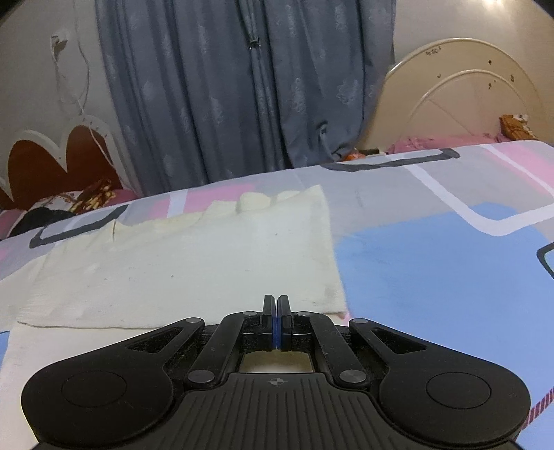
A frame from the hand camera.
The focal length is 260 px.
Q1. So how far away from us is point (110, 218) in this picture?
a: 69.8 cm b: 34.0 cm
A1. b: 34.0 cm

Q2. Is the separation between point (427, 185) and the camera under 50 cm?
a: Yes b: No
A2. a: Yes

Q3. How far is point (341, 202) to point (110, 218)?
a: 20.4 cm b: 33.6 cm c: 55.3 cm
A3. b: 33.6 cm

